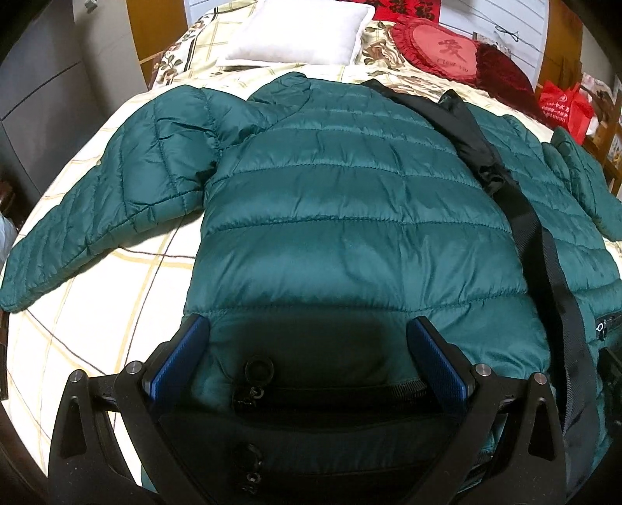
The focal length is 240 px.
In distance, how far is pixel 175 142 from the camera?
157 millimetres

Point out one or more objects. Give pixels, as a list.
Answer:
- bed (97,295)
- red heart cushion (439,48)
- white pillow (299,33)

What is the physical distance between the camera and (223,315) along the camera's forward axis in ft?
0.327

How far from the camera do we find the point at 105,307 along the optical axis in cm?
12.8

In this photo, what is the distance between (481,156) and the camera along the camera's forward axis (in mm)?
165

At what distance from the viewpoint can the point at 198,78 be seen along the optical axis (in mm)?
503

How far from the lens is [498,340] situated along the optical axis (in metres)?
0.081

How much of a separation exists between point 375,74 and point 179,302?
1.862 feet

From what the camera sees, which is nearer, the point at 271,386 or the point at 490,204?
the point at 271,386

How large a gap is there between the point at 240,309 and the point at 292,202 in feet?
0.216

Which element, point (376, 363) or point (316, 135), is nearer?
point (376, 363)

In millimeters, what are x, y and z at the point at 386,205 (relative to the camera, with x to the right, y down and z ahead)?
(46, -28, 132)

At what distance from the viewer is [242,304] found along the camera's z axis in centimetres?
10.3

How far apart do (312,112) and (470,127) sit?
18.5cm

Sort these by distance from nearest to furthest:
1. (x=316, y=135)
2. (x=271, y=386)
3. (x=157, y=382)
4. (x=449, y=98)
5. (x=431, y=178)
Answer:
(x=157, y=382) < (x=271, y=386) < (x=431, y=178) < (x=316, y=135) < (x=449, y=98)

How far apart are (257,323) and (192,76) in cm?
81.2

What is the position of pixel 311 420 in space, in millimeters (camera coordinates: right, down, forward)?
(1, 62, 74)

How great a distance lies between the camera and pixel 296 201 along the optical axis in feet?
0.438
